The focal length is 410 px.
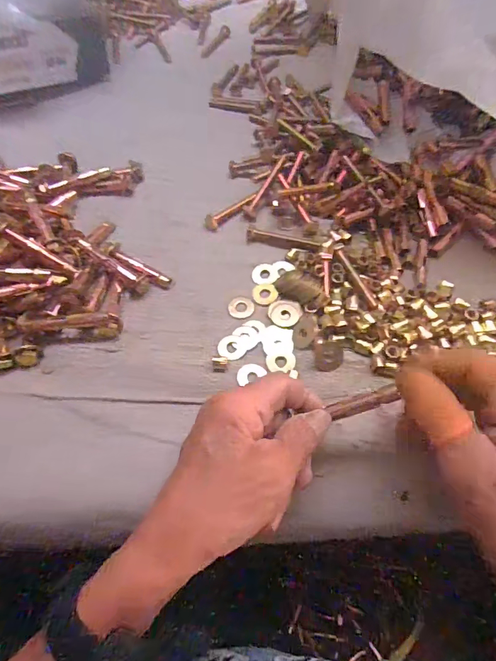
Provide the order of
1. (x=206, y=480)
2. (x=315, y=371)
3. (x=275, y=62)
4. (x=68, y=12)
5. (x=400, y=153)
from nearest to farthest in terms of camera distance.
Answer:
1. (x=206, y=480)
2. (x=315, y=371)
3. (x=400, y=153)
4. (x=68, y=12)
5. (x=275, y=62)

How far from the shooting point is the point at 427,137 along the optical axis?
1.273 ft

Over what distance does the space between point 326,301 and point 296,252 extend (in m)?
0.058

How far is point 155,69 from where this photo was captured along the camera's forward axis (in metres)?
0.501

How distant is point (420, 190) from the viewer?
35.8 cm

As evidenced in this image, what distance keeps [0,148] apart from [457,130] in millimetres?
444

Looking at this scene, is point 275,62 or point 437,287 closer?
point 437,287

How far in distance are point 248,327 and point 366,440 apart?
0.117 meters

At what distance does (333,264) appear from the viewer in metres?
0.331

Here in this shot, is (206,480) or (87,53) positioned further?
(87,53)

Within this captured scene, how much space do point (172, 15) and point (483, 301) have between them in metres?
0.542

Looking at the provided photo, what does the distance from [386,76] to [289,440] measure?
1.214 feet

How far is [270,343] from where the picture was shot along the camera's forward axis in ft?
1.011

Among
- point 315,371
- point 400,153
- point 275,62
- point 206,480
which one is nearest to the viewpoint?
point 206,480

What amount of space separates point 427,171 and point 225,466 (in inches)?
12.52

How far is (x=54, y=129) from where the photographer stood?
1.435 ft

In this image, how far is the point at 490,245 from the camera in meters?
0.337

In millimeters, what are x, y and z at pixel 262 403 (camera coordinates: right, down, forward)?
(8, 39, 221)

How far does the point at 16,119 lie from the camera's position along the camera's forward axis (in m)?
0.436

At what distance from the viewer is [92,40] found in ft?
1.494

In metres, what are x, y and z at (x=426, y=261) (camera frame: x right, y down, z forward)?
(0.146, -0.056, 0.337)

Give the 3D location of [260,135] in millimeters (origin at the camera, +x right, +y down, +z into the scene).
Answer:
(13, -198, 419)
